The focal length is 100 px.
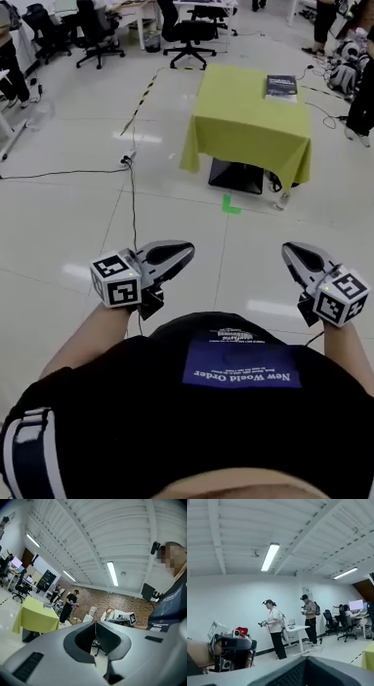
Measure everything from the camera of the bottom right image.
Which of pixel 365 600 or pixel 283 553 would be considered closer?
pixel 283 553

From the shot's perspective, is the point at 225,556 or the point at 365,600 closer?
the point at 225,556

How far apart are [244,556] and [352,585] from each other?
6.25m

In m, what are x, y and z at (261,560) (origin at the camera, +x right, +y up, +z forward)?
(-0.634, 1.023, 3.291)

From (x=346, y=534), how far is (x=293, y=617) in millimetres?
3212

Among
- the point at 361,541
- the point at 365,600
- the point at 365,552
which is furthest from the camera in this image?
the point at 365,600

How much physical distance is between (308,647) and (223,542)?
380.1 cm

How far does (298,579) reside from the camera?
4197mm

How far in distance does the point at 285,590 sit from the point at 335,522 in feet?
9.21

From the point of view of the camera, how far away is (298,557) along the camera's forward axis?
334.0 centimetres

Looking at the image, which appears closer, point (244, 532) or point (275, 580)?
point (244, 532)

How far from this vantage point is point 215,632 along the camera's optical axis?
0.27 metres

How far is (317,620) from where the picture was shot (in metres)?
3.99

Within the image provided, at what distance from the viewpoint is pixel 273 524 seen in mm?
1971

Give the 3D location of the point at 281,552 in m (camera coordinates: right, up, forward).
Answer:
(-0.008, 1.189, 2.989)

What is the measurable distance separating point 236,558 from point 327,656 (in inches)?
145.03

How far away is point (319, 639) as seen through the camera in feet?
11.40

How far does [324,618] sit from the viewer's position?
4135 mm

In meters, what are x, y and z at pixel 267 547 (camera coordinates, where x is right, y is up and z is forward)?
(-0.386, 1.203, 2.724)

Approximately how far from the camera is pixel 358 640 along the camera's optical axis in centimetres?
232.5

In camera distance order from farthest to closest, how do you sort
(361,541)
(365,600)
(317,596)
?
1. (365,600)
2. (317,596)
3. (361,541)

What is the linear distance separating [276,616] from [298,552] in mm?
2009

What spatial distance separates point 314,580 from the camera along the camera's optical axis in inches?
176.10
